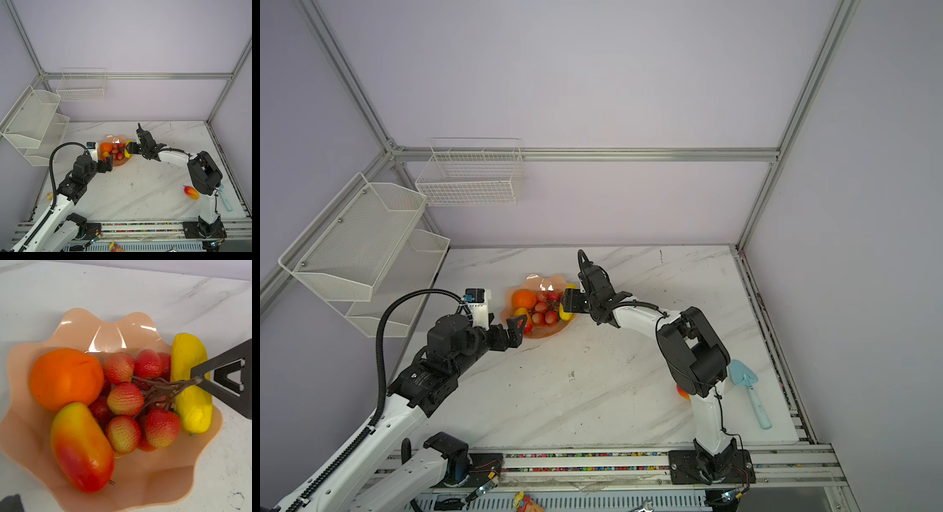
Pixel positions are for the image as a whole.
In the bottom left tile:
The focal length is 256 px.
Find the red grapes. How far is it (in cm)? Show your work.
Position in the image: (128, 399)
Edges: (117, 456), (159, 353)
Span in pixels = sqrt((159 - 117)^2 + (456 - 353)^2) = 111 px
Physical span ≈ 12.3 cm
Distance from the camera = focal length * physical span / span in pixels = 256 * 12.3 / 111 = 28.4 cm
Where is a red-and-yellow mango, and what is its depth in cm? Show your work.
Position in the image: (81, 446)
Edges: (58, 412), (103, 487)
Span in pixels = sqrt((103 - 58)^2 + (487 - 412)^2) = 87 px
Physical span ≈ 7.9 cm
Distance from the camera = focal length * physical span / span in pixels = 256 * 7.9 / 87 = 23.2 cm
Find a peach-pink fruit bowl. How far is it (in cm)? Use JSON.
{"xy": [148, 489], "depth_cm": 26.5}
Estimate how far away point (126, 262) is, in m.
0.57
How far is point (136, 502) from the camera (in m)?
0.25
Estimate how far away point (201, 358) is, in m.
0.31
